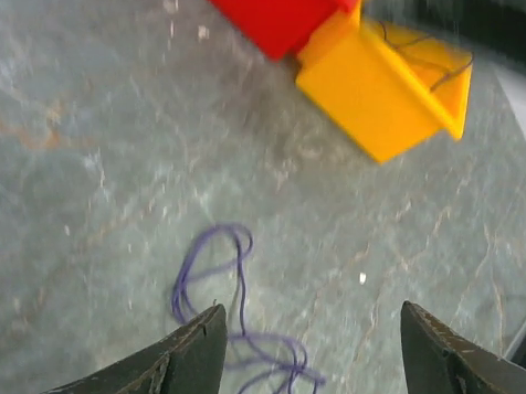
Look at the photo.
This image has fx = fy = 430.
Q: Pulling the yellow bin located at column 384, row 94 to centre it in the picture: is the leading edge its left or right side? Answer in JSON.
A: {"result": "left"}
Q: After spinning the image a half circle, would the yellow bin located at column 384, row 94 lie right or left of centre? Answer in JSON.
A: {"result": "left"}
